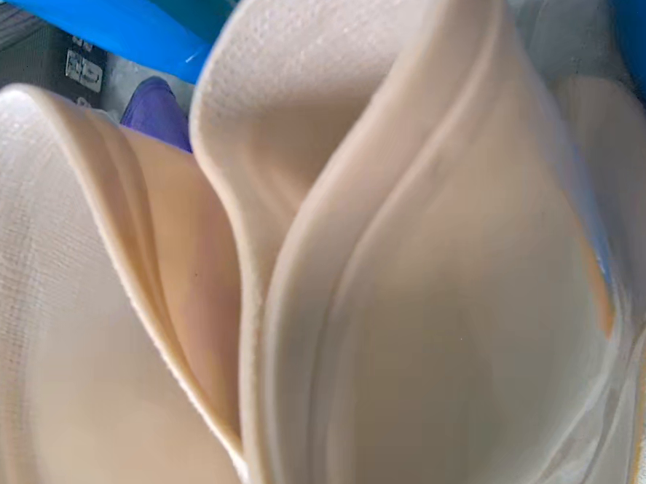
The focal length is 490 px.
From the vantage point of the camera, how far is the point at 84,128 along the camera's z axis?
0.100 m

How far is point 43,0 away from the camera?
22.7cm

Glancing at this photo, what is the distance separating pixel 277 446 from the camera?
7.4 cm

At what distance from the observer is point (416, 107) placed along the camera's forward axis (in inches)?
2.56

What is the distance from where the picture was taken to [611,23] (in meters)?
0.326
